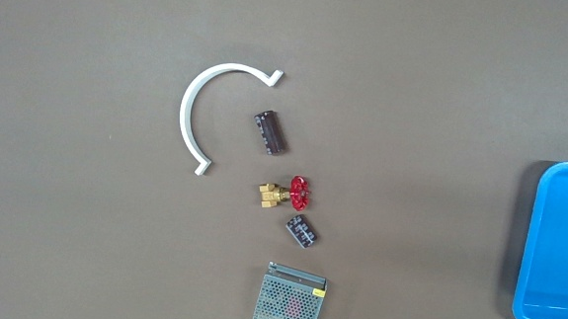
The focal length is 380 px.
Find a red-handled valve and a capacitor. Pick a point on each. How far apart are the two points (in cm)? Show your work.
Red-handled valve: pixel (286, 195), depth ≈ 58.3 cm
Capacitor: pixel (271, 130), depth ≈ 56.4 cm
Offset in the image plane ≈ 9.7 cm
Depth offset = 58.3 - 56.4 = 1.9 cm
Distance = √(offset in the image plane² + depth offset²) = √(9.7² + 1.9²) = 9.9 cm
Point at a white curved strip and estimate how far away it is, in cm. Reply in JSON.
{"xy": [185, 113], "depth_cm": 56.5}
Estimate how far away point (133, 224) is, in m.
0.626
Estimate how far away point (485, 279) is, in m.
0.622
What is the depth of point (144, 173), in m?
0.608
